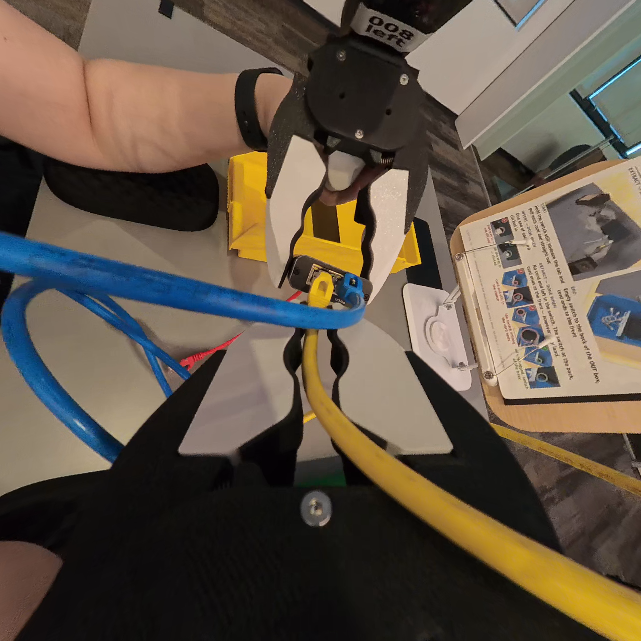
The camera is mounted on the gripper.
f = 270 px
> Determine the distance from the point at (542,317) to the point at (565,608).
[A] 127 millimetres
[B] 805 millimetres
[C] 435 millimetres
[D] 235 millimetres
C
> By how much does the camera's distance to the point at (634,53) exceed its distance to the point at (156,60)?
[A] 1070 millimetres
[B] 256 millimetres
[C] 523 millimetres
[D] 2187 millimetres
D
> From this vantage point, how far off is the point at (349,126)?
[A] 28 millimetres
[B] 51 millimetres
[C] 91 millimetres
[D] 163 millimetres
D
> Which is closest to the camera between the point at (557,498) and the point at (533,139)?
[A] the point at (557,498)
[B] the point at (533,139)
A
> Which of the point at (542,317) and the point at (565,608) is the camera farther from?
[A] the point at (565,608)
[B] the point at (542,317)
B
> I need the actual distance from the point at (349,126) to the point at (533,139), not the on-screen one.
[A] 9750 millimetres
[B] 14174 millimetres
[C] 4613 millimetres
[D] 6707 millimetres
C
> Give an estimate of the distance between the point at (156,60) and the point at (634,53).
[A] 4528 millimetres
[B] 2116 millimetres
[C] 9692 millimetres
A
